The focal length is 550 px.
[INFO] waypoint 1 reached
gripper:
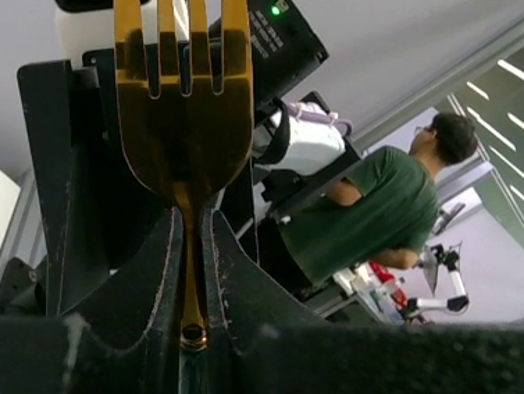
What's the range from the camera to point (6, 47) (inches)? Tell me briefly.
The z-distance from the camera to point (6, 47) is 27.9 in.
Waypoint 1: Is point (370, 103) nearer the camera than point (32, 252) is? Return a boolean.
false
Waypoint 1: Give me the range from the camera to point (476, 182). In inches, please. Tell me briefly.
The depth of point (476, 182) is 121.1 in.
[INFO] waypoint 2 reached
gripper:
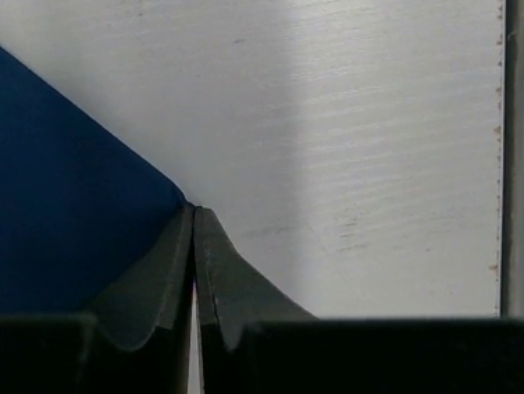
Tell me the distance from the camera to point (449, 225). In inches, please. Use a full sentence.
From where the picture was taken, point (449, 225) is about 6.7 in away.
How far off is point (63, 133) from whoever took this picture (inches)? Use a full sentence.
The estimated depth of point (63, 133) from the camera is 5.2 in.
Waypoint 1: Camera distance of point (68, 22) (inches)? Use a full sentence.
The distance between the camera and point (68, 22) comes out to 8.8 in.
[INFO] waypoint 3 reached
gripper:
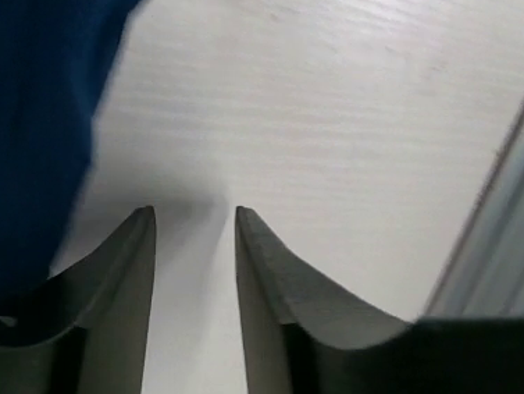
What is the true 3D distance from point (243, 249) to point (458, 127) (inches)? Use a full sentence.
The direct distance between point (243, 249) and point (458, 127) works out to 4.2 in.
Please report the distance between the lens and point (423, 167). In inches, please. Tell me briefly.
Along the camera's viewing axis, point (423, 167) is 7.7 in out.
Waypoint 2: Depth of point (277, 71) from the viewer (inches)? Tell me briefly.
The camera sees point (277, 71) at a depth of 5.5 in.
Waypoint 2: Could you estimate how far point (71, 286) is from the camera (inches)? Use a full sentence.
The estimated depth of point (71, 286) from the camera is 5.8 in.
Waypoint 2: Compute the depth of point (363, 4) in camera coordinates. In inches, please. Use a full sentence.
The estimated depth of point (363, 4) from the camera is 5.4 in.
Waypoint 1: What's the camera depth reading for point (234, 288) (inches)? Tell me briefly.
Point (234, 288) appears at a camera distance of 3.6 in.
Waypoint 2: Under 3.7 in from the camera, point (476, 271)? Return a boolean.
false
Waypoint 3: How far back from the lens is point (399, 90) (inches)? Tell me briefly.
Point (399, 90) lies at roughly 6.9 in from the camera.
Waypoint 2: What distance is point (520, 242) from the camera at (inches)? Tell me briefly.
Point (520, 242) sits 7.0 in from the camera.
